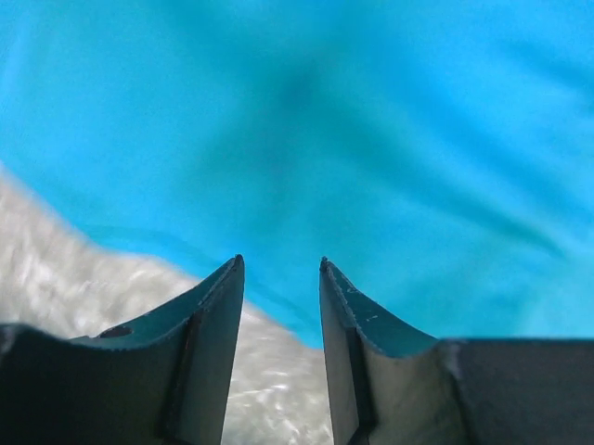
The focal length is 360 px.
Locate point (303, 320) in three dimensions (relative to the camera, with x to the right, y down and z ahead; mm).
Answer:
(5, 64, 242)

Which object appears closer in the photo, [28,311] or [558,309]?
[28,311]

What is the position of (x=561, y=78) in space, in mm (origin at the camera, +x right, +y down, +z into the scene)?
(153, -85, 207)

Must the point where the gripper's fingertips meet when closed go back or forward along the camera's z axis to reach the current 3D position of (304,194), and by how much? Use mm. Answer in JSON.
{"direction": "forward", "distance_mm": 61}

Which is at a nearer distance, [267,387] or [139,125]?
[139,125]

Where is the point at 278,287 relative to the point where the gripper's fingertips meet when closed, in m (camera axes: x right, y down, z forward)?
(-0.005, 0.022, 0.081)

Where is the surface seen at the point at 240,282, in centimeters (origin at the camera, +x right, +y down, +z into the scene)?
(-2.1, 2.2, 14.0)

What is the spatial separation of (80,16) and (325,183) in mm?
142

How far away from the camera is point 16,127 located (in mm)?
176

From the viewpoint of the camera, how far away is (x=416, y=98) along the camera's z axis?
0.648 feet

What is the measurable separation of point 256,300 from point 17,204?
0.14 m

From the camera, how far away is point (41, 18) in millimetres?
160

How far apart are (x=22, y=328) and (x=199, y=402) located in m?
0.06

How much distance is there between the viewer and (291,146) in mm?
198

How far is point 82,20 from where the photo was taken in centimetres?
16.2

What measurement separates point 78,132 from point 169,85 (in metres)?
0.05

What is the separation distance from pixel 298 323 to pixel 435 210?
115 millimetres

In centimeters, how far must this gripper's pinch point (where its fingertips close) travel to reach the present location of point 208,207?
7.5

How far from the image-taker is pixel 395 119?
0.658 feet

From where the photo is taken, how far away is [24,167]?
18.3cm

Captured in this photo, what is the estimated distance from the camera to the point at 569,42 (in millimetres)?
200

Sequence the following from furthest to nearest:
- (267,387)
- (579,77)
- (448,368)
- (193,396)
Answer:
(267,387)
(579,77)
(193,396)
(448,368)

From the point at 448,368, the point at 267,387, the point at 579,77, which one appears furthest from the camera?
the point at 267,387

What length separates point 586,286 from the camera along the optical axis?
0.27 m

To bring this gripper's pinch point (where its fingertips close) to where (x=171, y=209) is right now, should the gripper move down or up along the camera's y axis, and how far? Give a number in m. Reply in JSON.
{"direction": "up", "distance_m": 0.026}

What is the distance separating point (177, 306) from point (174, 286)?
136mm

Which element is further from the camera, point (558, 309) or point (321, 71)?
point (558, 309)
